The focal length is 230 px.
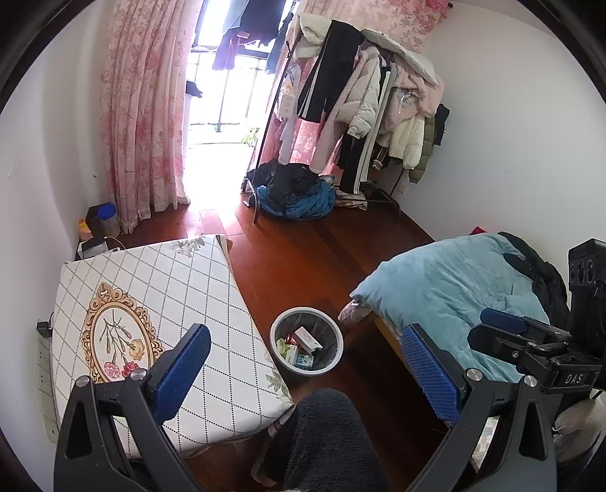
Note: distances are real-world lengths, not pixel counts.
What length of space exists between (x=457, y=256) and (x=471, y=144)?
1.36 meters

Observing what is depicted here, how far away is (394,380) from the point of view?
957mm

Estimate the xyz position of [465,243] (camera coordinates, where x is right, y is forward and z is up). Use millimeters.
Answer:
(795, 945, 67)

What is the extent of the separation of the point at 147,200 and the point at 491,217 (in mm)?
2568

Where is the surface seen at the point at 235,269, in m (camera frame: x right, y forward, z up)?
(-0.365, 1.206, -0.069)

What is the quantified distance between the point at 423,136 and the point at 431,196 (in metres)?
0.71

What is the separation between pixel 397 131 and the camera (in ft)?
4.63

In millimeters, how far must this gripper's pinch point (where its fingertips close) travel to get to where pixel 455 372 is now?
87

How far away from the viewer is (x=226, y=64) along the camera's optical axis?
161.9cm

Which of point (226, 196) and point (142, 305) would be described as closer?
point (142, 305)

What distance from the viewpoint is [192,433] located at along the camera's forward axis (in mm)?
313

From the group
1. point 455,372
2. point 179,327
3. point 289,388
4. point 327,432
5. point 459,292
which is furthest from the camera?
point 289,388

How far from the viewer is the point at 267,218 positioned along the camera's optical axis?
63.35 inches

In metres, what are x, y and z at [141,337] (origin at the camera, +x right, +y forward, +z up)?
(-0.372, 0.415, -0.184)

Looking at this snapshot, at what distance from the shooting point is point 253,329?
0.53 m

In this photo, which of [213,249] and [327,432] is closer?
[327,432]

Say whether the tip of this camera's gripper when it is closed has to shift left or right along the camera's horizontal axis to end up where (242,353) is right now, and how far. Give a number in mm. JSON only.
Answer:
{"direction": "left", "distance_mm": 138}

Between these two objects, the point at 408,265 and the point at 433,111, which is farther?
the point at 433,111

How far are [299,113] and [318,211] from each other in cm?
70.6

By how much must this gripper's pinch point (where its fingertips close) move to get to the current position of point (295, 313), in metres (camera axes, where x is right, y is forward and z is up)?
(-0.031, 0.670, -0.163)

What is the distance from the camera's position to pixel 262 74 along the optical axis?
2231 mm

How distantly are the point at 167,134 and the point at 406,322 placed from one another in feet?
4.87

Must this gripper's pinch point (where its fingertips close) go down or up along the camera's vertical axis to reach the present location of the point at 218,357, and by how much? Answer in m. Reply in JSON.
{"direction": "down", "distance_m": 0.185}

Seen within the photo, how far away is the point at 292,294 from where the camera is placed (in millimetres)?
1195

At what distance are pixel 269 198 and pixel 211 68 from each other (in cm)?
153.4

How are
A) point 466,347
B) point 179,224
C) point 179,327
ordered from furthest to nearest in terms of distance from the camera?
point 179,224
point 466,347
point 179,327

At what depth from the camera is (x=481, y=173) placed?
1414 millimetres
